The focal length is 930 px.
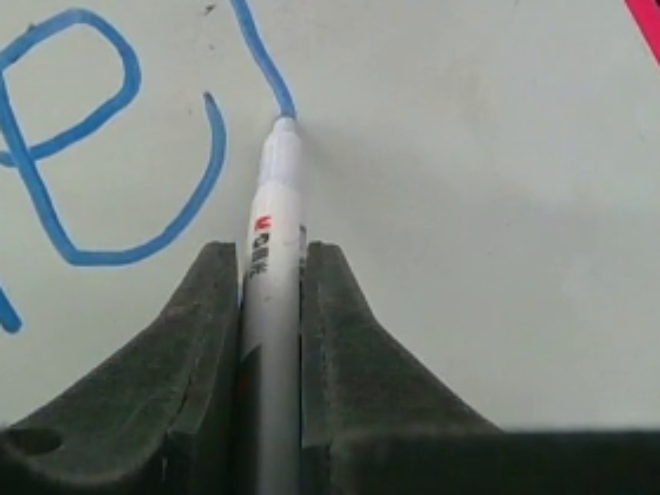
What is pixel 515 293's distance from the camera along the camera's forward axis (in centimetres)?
21.0

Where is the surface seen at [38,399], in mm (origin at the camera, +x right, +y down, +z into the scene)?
(-63, 33, 205)

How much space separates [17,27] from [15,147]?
0.077 feet

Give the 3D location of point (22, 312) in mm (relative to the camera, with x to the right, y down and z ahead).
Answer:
(-64, 13, 194)

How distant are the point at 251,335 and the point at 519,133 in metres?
0.102

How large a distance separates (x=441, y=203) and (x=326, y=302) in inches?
3.44

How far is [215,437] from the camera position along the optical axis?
77 mm

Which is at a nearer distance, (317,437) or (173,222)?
(317,437)

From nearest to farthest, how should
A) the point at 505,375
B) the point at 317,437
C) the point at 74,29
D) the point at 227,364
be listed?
1. the point at 317,437
2. the point at 227,364
3. the point at 74,29
4. the point at 505,375

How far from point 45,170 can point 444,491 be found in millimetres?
160

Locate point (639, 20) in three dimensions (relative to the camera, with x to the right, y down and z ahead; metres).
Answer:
(0.064, -0.047, 0.188)

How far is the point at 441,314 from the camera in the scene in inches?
8.22

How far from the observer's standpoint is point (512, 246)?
8.06 inches

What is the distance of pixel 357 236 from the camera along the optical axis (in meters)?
0.197

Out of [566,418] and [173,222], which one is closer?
[173,222]

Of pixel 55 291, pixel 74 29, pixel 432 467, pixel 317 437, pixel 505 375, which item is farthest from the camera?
pixel 505 375

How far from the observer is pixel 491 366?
0.217 metres

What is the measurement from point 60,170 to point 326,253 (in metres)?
0.068

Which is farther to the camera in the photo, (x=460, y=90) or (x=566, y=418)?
(x=566, y=418)

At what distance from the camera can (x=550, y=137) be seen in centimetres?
19.5

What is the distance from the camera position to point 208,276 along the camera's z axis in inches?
4.94

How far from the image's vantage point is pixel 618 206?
0.205 metres

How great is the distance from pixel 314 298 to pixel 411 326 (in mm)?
96
